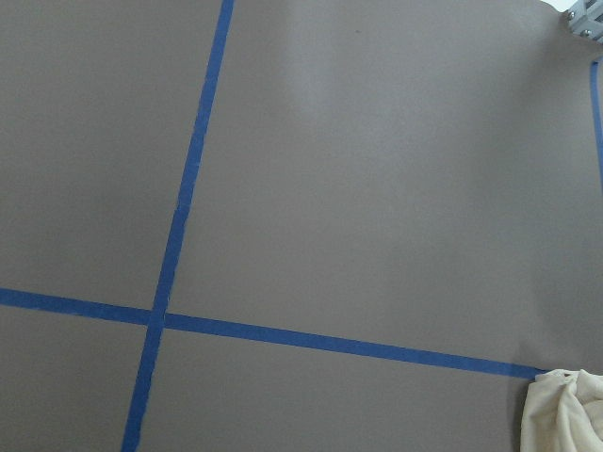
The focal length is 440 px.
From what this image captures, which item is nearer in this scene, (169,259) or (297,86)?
(169,259)

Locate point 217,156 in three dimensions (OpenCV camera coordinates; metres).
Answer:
(-0.064, -0.055, 0.333)

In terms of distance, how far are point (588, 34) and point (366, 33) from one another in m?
0.28

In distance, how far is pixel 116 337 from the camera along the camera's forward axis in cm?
27.9

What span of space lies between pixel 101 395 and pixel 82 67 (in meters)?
0.23

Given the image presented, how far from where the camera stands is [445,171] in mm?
387

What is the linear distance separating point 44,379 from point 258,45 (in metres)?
0.29

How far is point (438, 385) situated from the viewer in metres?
0.33

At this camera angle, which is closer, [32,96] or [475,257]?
[32,96]

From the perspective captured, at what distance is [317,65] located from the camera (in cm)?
38.3

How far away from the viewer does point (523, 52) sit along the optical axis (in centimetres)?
45.9

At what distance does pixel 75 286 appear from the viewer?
281mm

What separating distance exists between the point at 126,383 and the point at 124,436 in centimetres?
3.0

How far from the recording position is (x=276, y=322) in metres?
0.31

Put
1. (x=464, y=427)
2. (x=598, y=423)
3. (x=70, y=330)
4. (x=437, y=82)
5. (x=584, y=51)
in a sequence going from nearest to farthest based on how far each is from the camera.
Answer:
1. (x=70, y=330)
2. (x=464, y=427)
3. (x=598, y=423)
4. (x=437, y=82)
5. (x=584, y=51)

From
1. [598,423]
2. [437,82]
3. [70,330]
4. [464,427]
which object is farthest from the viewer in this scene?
[437,82]

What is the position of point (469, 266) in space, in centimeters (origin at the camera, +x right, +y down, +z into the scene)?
(14.0, 3.1, 36.6)

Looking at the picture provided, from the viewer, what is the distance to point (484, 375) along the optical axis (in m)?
0.34

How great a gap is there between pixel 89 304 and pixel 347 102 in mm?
256

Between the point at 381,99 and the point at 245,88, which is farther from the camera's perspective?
the point at 381,99

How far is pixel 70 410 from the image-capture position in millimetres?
261

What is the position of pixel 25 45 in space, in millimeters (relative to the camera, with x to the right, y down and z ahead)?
(-201, -133, 317)

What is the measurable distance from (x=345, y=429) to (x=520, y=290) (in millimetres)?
192
